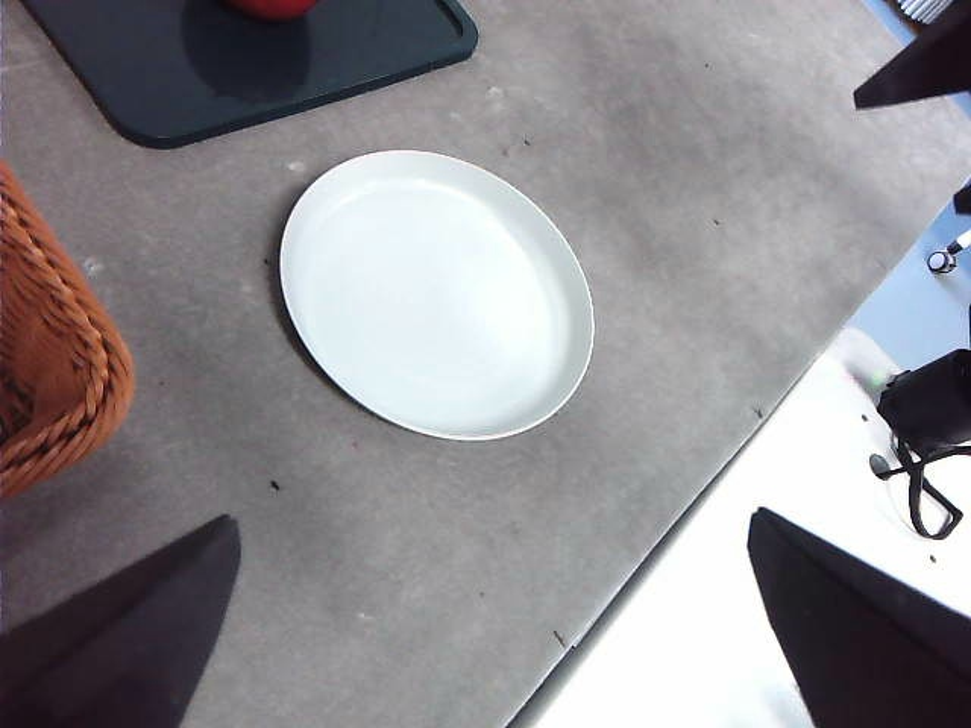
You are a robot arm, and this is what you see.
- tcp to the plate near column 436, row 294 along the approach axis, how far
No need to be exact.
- 29 centimeters
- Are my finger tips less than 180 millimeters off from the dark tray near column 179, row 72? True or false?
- false
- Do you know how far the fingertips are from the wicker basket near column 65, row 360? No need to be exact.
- 22 centimeters
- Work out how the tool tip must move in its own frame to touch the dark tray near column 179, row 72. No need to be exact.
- left: 18 centimeters, up: 9 centimeters and forward: 32 centimeters
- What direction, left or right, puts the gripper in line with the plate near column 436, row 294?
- left
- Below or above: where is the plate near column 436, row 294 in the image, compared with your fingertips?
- above
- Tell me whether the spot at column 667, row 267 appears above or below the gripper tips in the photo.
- above
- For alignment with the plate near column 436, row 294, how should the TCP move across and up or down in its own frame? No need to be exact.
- left: 4 centimeters and down: 3 centimeters
